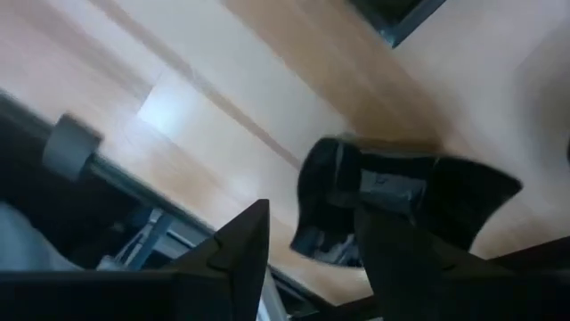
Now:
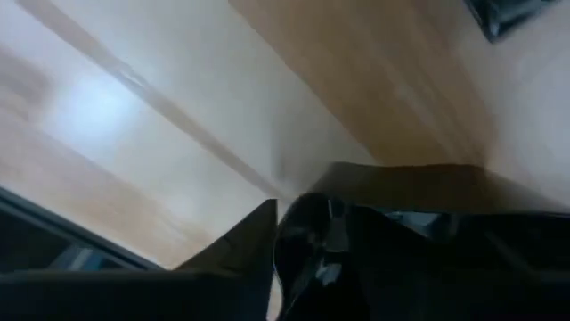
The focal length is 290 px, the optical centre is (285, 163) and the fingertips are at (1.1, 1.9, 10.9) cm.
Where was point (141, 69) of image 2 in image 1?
[203, 71]
